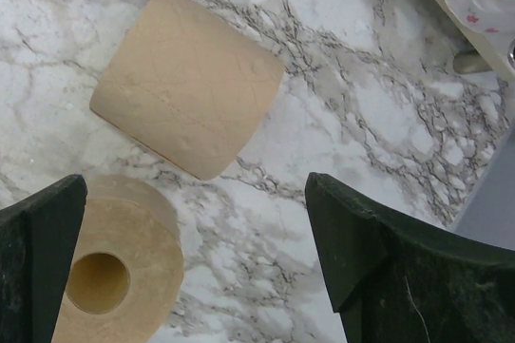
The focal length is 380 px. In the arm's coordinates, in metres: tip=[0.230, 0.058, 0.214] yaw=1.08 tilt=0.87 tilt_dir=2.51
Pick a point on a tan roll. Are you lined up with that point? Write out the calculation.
Tan roll: pixel (188, 85)
Going straight down, the gripper lands at: (172, 155)
Offset right in the image ≈ 0.009 m
Offset up in the image ≈ 0.048 m
Image right, in the arm's axes = (cos(yaw), sin(yaw)) = (cos(1.08), sin(1.08)) = (0.471, 0.882)
Image up, in the arm's axes = (-sin(yaw), cos(yaw)) = (-0.882, 0.471)
Move = offset right * image right + offset up * image up = 0.009 * (0.471, 0.882) + 0.048 * (-0.882, 0.471) = (-0.038, 0.031) m
Target = tip + move = (0.230, 0.058) + (-0.038, 0.031) = (0.192, 0.089) m
Distance to move = sqrt((-0.038)^2 + 0.031^2) = 0.049 m
Lined up (within 0.02 m)? 0.049 >= 0.02, so no
